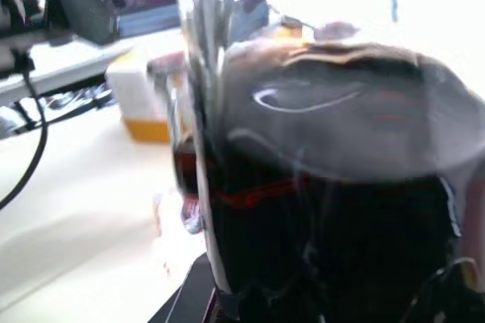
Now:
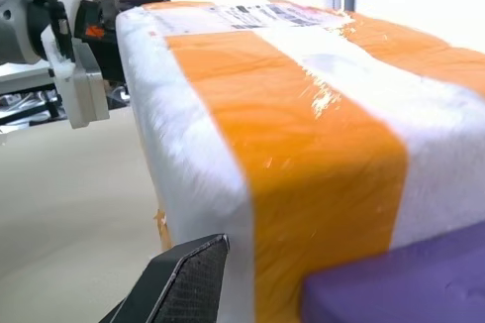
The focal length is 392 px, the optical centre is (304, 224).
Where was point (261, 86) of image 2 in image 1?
out of view
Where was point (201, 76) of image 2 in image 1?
out of view
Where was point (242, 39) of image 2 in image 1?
out of view
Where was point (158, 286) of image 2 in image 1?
on the gripper
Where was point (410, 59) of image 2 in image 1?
out of view
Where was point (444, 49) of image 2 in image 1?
out of view
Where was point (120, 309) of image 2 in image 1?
on the gripper
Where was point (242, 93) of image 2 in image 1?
out of view
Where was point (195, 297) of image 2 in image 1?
on the gripper
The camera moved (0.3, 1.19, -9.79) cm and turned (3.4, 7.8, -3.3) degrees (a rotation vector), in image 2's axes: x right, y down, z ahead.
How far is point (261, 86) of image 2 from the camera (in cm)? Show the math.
In image 1: out of view, so can't triangulate
Estimated depth ≈ 12.9 cm
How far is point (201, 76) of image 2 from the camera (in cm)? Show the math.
In image 1: out of view, so can't triangulate
Estimated depth ≈ 13.7 cm
